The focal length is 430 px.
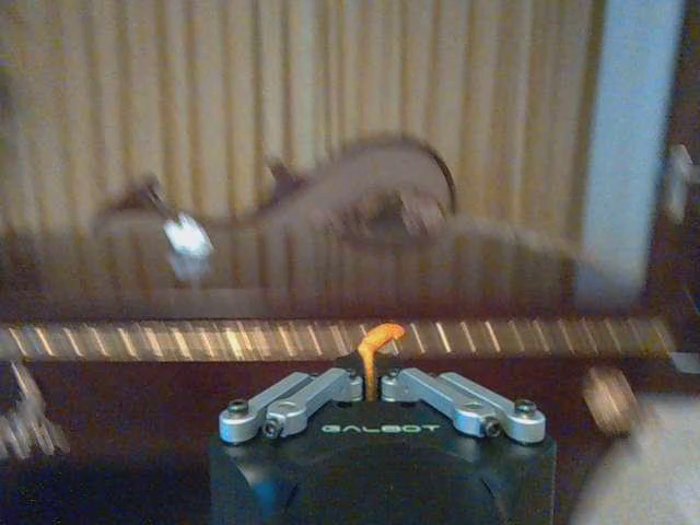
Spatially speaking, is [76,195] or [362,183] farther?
[76,195]

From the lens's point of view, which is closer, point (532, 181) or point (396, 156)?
point (396, 156)

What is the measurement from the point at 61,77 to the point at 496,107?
93.97 inches

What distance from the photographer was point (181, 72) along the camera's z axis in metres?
2.311

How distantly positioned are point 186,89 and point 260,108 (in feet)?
1.372

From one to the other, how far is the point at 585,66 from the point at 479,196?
879 millimetres

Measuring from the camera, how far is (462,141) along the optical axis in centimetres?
242.1

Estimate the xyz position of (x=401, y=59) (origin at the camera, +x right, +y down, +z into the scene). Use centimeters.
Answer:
(30.8, -112.8, 233.0)

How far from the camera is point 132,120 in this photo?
92.93 inches

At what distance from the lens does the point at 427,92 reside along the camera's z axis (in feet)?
7.770

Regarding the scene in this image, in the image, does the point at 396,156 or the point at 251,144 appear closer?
the point at 396,156

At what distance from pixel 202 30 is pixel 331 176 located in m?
1.151

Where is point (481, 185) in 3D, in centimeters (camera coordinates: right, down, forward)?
(78.6, -46.3, 246.8)

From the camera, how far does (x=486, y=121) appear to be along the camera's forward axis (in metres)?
2.396

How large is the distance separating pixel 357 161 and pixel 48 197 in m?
1.825

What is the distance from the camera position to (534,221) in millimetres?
2502

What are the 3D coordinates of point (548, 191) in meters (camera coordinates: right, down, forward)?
(1.169, -0.425, 2.456)

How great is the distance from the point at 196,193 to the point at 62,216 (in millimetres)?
796

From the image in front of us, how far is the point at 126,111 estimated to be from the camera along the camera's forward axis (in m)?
2.349

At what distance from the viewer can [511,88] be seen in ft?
7.719

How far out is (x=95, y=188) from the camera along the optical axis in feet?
8.014
